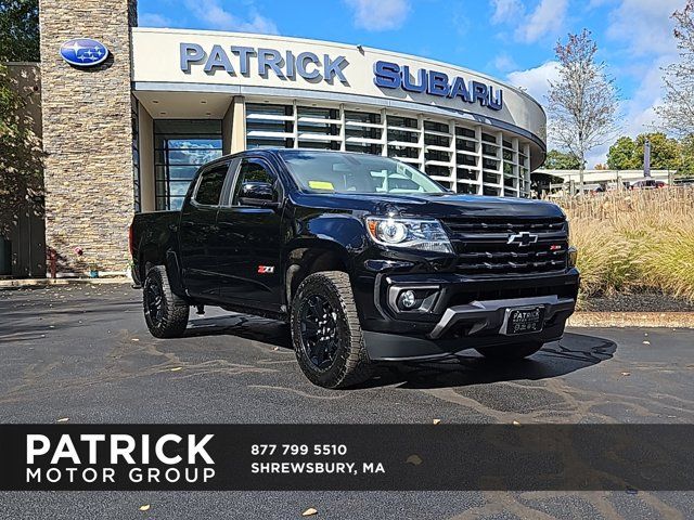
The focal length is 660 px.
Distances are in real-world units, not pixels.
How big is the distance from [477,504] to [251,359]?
11.7 feet

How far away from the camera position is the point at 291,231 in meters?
5.17

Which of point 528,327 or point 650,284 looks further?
point 650,284

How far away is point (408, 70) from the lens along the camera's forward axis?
21.5 m

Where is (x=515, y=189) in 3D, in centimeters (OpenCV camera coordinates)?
(684, -288, 2691)

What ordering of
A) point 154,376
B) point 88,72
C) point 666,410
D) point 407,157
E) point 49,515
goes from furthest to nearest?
point 407,157 > point 88,72 > point 154,376 > point 666,410 > point 49,515

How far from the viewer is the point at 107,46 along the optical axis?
1880cm

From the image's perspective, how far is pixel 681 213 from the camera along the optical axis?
11742 mm

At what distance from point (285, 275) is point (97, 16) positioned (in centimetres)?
1647

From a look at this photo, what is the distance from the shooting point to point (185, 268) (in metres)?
6.68

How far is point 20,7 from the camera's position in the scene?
28.9 m

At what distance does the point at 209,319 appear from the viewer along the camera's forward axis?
29.9 feet

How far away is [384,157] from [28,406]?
3.89 meters

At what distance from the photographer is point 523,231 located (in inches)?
190

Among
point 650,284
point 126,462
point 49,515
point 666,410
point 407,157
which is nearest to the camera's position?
point 49,515

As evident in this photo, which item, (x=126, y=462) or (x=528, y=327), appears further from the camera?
(x=528, y=327)

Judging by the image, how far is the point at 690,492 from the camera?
3.04 meters

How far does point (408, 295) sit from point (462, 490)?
60.2 inches

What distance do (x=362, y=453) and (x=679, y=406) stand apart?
2.34m

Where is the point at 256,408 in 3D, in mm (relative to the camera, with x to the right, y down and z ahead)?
(-599, 986, 4387)

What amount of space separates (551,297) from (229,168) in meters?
3.31

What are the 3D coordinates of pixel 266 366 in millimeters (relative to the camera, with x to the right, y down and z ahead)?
(-705, 932, 5789)

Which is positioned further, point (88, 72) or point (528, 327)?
point (88, 72)
